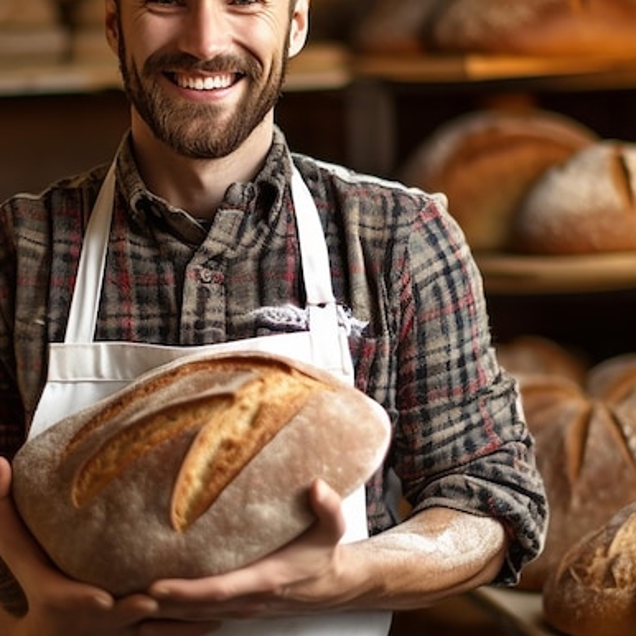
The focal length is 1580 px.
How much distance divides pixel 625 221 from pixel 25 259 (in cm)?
162

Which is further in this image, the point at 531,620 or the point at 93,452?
the point at 531,620

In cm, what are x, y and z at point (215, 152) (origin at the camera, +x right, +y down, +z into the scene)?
(-11, -17, 166)

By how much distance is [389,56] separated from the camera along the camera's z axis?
3.34 meters

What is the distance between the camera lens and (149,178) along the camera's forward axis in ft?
5.75

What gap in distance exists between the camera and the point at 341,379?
1.65m

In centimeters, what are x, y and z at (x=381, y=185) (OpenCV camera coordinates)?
(7, -15, 179)

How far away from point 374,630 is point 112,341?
1.42 ft

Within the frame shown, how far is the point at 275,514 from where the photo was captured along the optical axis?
1.47 m

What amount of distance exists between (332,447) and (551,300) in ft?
7.29

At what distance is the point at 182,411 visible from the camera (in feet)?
5.09

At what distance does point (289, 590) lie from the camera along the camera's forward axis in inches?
58.2

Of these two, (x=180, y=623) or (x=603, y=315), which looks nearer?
(x=180, y=623)

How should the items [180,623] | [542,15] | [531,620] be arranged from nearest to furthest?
[180,623]
[531,620]
[542,15]

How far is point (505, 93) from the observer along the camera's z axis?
11.5 ft

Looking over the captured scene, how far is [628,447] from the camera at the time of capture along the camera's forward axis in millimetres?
2552

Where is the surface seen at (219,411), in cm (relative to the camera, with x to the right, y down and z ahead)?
(-10, 9, 154)

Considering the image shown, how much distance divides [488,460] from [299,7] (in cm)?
55

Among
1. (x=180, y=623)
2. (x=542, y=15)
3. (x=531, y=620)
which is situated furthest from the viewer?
(x=542, y=15)

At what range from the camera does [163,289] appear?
1.72 meters

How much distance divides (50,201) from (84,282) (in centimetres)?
13

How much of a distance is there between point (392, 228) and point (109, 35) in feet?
1.26

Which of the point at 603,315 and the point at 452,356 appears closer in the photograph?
the point at 452,356
